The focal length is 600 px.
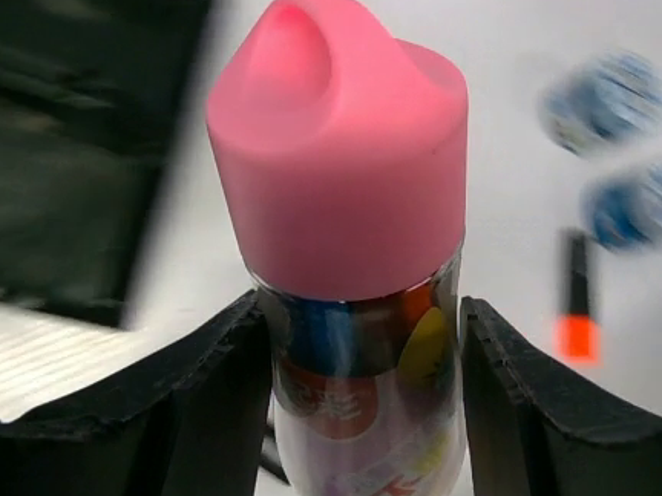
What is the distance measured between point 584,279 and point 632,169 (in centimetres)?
12.5

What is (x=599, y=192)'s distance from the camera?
0.490m

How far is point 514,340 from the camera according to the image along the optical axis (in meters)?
0.106

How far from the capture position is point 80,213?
15.39 inches

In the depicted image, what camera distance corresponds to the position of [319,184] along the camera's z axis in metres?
0.081

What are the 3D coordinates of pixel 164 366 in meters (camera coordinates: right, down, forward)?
(-0.026, 0.019, 0.098)

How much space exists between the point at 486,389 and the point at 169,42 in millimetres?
344

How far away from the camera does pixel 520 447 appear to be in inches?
2.85

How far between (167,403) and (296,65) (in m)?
0.049

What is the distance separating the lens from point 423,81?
0.083 metres

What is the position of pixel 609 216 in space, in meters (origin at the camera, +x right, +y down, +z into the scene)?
(0.226, -0.026, 0.469)

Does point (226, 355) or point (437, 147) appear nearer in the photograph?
point (437, 147)

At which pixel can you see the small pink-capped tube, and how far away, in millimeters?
(340, 173), 80 millimeters

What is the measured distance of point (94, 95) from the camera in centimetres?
33.0

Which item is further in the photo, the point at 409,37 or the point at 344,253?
the point at 409,37

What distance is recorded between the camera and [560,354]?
0.469 m
